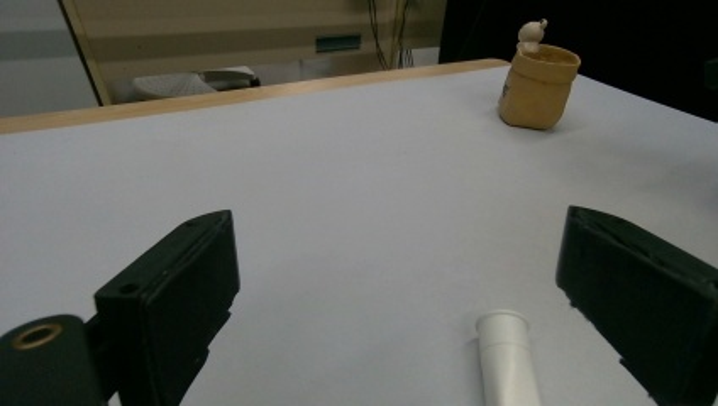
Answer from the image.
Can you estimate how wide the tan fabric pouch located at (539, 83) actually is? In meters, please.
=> Approximately 0.07 m.
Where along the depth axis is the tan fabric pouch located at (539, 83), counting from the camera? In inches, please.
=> It's 15 in away.
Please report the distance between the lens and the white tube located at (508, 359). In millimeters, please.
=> Approximately 170 mm.
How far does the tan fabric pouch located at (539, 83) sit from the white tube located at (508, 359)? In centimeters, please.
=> Straight line: 32 cm.
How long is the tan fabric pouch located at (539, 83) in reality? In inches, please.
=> 4 in.
